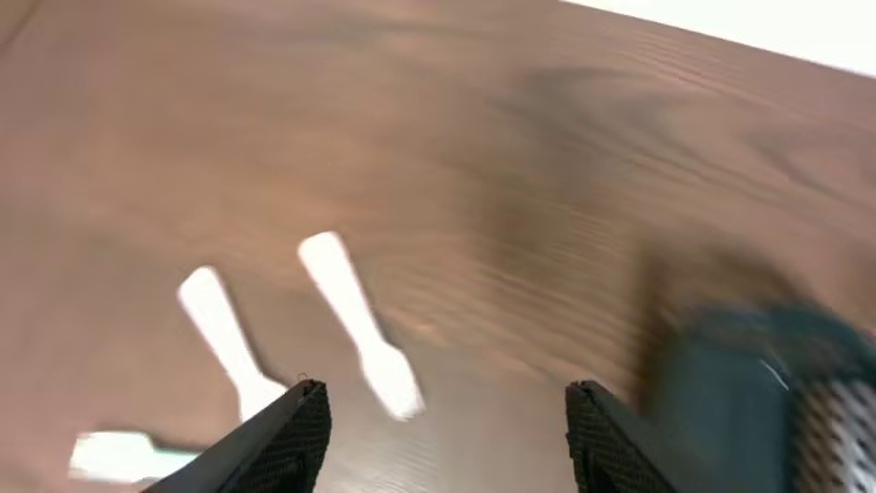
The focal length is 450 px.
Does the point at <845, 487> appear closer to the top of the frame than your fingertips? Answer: no
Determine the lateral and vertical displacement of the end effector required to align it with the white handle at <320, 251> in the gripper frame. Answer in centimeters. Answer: left 10.0 cm, down 9.3 cm
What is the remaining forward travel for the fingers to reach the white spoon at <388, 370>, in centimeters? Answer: about 19.4 cm
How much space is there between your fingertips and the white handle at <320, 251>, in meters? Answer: about 0.294 m
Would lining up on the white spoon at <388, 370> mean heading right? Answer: no
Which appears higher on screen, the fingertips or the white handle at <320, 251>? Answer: the white handle at <320, 251>
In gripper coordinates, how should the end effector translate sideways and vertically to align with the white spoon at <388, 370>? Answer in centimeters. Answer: left 4.1 cm, down 16.2 cm
